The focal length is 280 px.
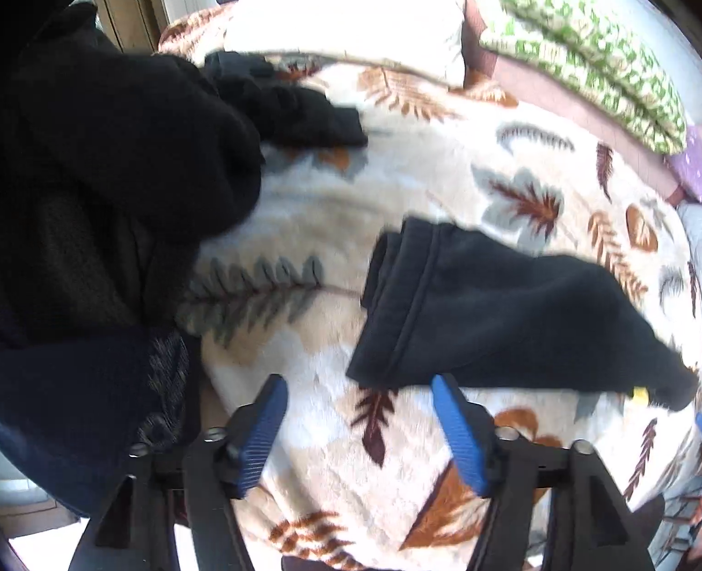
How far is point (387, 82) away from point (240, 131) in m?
0.288

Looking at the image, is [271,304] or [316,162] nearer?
[271,304]

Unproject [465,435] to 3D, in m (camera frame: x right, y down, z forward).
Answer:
(0.035, 0.046, 0.074)

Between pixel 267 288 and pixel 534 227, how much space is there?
0.301m

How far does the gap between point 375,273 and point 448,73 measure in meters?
0.384

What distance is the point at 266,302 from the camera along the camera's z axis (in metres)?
0.213

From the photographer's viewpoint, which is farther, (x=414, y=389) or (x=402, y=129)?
(x=402, y=129)

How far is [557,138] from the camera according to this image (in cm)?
38.2

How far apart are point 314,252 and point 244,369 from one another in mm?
109

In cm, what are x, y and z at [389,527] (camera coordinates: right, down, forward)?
(3.2, 21.2, 18.1)

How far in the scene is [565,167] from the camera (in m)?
0.347

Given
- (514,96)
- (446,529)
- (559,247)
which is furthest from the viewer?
(514,96)

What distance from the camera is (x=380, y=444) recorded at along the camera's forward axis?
183mm

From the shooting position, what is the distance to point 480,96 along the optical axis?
0.382 m

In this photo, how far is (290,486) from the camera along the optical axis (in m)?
0.183

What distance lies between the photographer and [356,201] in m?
0.256

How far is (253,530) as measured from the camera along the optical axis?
6.83 inches
